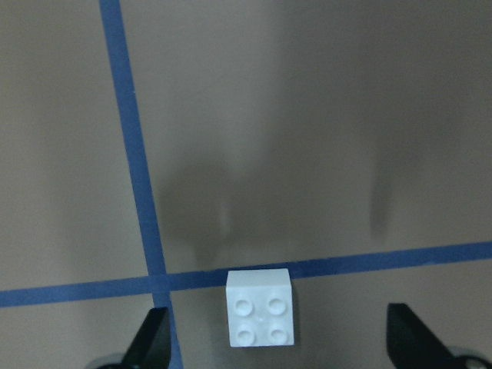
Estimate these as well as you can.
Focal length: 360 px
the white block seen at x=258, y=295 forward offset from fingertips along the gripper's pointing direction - 1 cm.
